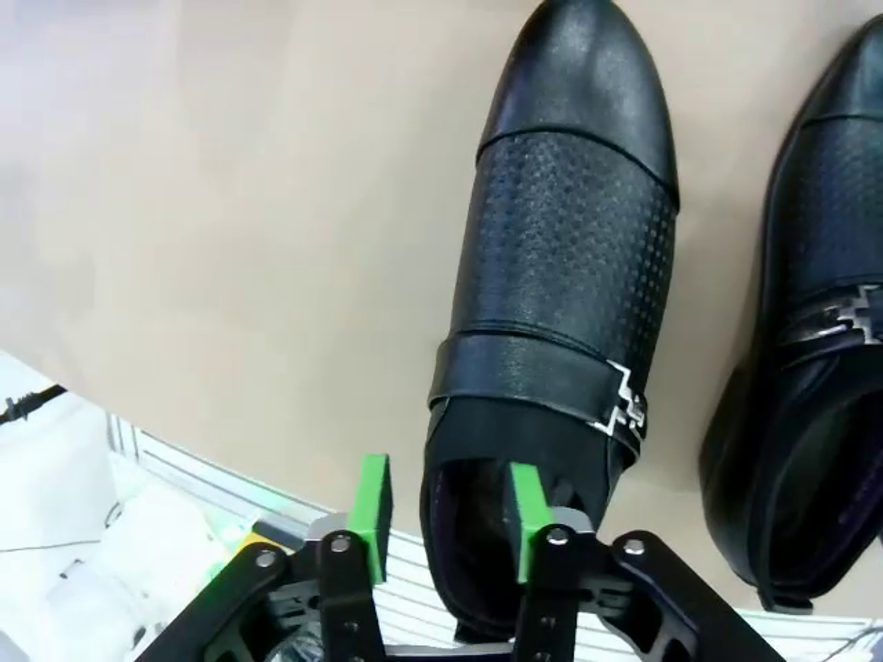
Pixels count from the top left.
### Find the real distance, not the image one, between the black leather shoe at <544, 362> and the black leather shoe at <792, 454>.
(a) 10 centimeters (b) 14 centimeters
(a) 10 centimeters

